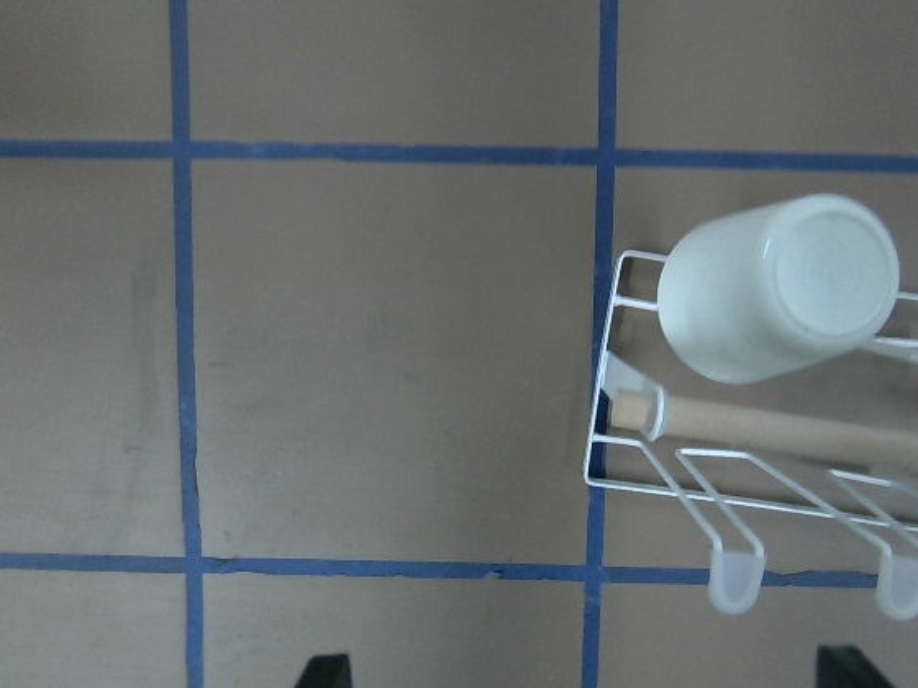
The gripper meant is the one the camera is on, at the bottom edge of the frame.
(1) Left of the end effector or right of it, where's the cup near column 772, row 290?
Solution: Right.
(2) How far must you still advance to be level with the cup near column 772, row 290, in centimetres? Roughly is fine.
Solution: About 12 centimetres.
